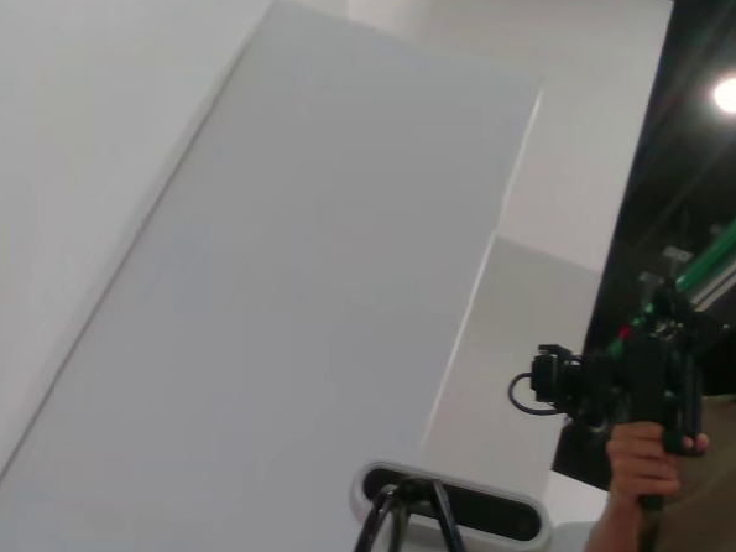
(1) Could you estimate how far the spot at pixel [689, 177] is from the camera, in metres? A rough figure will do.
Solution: 4.57 m
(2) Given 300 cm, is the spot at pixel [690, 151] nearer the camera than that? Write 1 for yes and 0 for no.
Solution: 0
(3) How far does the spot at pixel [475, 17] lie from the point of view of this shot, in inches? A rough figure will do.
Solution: 98 in
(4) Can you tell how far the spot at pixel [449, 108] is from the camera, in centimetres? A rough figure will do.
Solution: 99 cm
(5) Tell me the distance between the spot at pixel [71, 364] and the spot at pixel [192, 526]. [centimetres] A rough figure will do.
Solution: 22 cm
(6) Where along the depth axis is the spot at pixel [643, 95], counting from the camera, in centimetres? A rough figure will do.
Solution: 237 cm
